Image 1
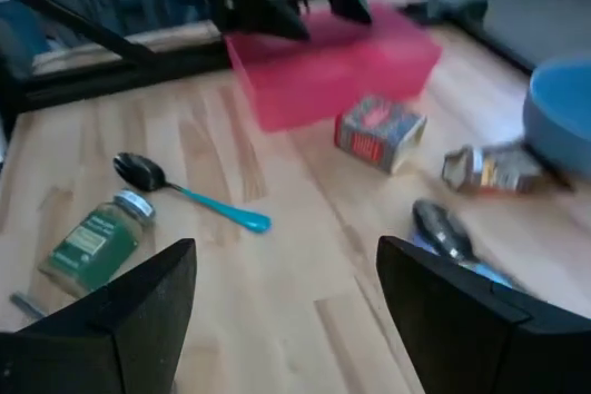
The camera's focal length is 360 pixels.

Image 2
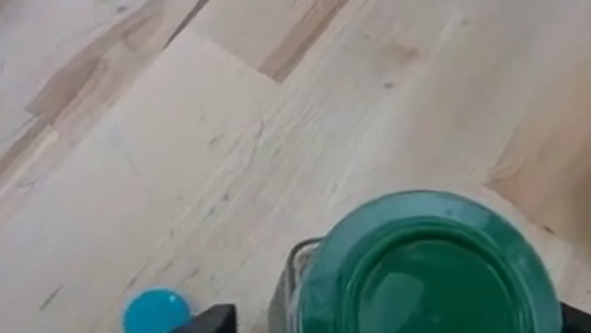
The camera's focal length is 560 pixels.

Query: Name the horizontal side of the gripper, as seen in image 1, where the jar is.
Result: left
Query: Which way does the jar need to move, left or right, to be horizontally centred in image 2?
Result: left
